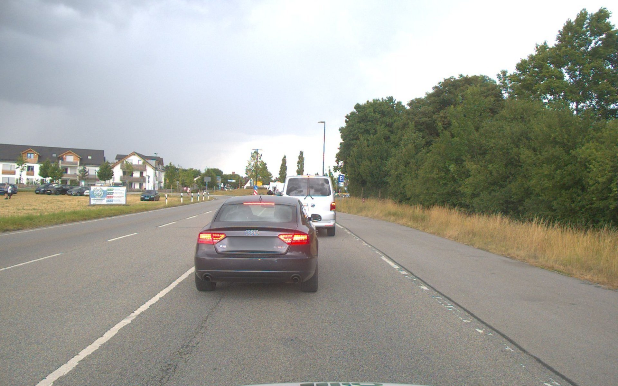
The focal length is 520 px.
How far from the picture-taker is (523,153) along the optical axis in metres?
21.7

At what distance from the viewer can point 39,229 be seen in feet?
62.5

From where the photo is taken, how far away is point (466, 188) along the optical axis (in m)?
28.0

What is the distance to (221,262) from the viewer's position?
699 cm

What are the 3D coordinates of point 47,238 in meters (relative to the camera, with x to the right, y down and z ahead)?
(-8.08, 1.41, 15.73)

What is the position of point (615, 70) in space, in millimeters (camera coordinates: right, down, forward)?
(18232, -6892, 31446)

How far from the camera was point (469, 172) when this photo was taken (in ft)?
98.2

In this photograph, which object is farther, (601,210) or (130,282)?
(601,210)

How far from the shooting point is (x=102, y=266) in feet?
33.4

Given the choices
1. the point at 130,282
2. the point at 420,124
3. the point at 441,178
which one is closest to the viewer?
the point at 130,282

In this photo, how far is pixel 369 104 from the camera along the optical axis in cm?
7363

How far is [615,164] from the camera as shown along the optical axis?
16.9 meters

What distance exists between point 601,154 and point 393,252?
916 centimetres

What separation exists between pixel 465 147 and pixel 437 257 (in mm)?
18430

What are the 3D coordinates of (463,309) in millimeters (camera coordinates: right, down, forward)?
(1995, 1513, 6908)

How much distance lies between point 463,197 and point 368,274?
68.1ft

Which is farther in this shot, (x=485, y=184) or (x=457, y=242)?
(x=485, y=184)

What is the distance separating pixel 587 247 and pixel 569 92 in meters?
21.1

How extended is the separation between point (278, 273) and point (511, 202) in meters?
21.9

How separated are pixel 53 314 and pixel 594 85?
3310 centimetres

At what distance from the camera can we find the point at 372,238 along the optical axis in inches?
671

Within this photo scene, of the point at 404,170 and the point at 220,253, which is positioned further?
the point at 404,170

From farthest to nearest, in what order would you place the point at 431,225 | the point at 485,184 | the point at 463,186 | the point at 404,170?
the point at 404,170, the point at 463,186, the point at 485,184, the point at 431,225
